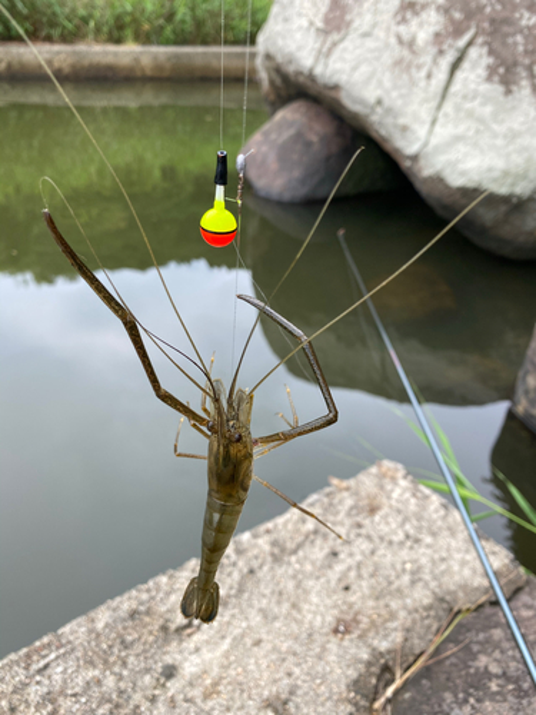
The estimate for the length of the freshwater prawn at (217, 434) is one hundred forty millimetres.
The freshwater prawn at (217, 434) sits two hundred forty-three millimetres from the camera.
